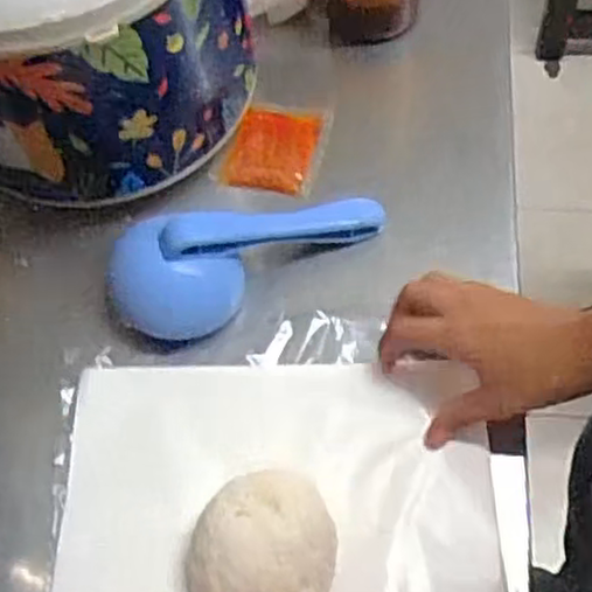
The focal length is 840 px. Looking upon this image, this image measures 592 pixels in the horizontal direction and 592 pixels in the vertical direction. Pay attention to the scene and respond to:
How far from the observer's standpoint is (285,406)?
0.569 metres

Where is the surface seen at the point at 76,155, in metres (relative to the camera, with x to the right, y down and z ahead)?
(-0.153, -0.098, 0.580)

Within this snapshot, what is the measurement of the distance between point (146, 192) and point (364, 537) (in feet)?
0.953

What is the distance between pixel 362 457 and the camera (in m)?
0.553

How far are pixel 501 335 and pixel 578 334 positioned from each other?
0.148 ft

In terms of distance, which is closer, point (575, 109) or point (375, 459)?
point (375, 459)

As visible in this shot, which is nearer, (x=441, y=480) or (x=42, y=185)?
(x=441, y=480)

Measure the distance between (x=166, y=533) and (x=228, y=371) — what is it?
0.109 m

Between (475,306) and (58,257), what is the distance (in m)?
0.320

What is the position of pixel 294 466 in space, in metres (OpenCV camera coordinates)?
(-0.001, 0.110, 0.557)

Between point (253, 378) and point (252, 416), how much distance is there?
2.5 cm

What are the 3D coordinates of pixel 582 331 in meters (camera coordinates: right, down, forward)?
(0.158, 0.019, 0.463)

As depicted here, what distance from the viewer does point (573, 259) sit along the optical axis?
55.49 inches

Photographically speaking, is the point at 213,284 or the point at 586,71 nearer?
the point at 213,284

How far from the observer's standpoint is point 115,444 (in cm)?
57.4

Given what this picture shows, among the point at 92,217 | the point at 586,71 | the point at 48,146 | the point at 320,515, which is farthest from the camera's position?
the point at 586,71

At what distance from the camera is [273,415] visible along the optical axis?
1.865ft

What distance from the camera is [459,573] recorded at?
0.518 m

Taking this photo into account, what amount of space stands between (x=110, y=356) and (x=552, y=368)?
30.1 centimetres

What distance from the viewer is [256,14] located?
70.5 cm

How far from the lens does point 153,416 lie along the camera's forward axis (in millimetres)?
577

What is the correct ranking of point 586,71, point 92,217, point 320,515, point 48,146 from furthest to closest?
point 586,71, point 92,217, point 48,146, point 320,515

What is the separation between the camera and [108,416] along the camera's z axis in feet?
1.895
